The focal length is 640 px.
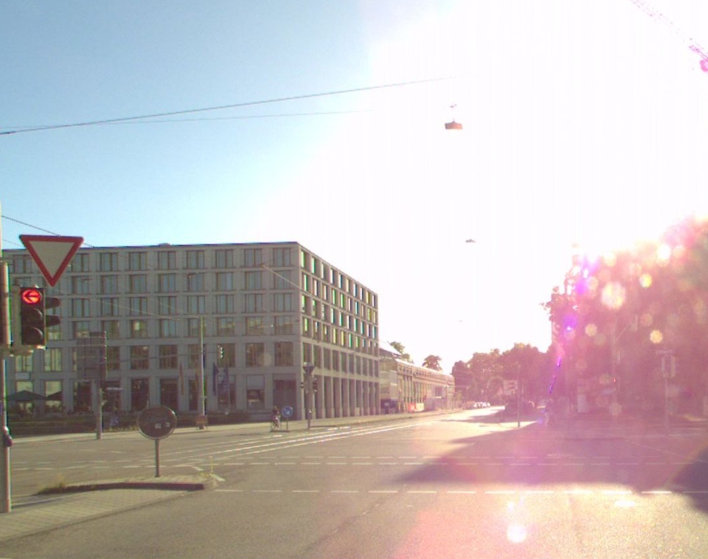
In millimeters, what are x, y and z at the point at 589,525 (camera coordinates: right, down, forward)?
(2932, 3046, 7396)

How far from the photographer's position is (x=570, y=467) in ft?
45.7

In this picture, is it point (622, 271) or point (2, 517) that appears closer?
point (2, 517)

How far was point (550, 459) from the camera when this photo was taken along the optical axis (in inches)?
638

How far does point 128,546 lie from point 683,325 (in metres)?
39.2

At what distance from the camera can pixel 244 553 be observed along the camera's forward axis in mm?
7086

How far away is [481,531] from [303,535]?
2.13 metres

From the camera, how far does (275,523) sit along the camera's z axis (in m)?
8.55

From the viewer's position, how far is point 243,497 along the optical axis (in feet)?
37.1

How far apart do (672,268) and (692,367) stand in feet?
23.2

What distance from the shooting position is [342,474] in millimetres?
14277

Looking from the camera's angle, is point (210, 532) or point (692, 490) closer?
point (210, 532)

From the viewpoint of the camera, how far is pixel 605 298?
44006 millimetres

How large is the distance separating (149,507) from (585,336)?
38220 millimetres

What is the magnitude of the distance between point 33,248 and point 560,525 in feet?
27.6

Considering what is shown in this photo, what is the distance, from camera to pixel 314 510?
950 cm

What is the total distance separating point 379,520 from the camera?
844 cm

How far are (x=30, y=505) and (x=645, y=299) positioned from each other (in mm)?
41480

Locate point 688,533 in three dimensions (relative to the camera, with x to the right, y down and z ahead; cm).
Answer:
(382, 286, 642)

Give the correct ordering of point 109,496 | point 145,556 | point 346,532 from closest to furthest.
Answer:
point 145,556 < point 346,532 < point 109,496

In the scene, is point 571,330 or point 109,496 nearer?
point 109,496

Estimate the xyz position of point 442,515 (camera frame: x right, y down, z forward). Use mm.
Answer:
(1195, 3206, 8590)

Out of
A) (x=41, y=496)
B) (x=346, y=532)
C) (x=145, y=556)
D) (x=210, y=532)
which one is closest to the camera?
(x=145, y=556)
